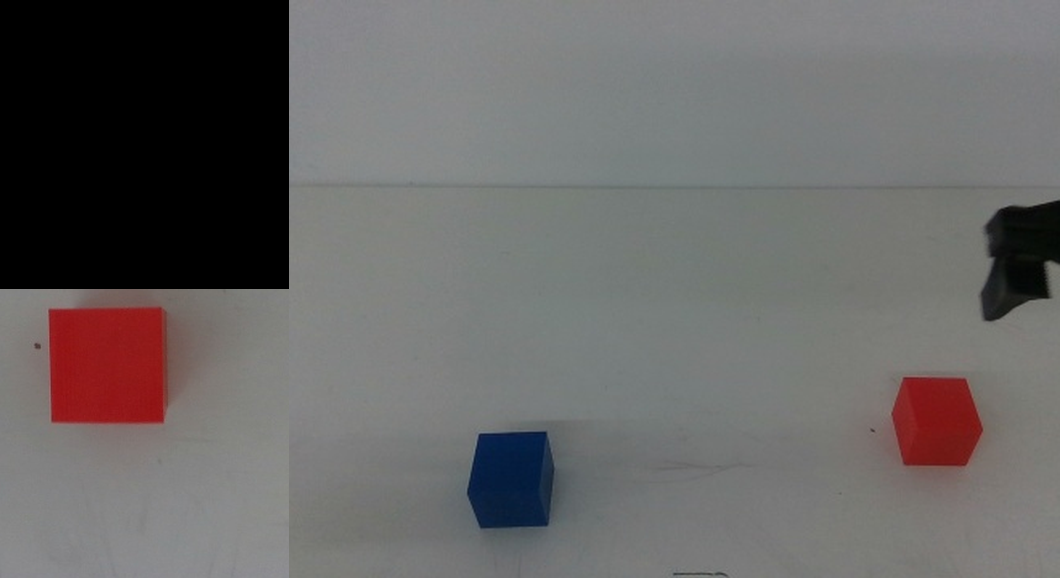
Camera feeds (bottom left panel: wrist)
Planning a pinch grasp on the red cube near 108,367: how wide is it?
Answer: ~5.1 centimetres
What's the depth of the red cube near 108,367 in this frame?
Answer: ~24.3 centimetres
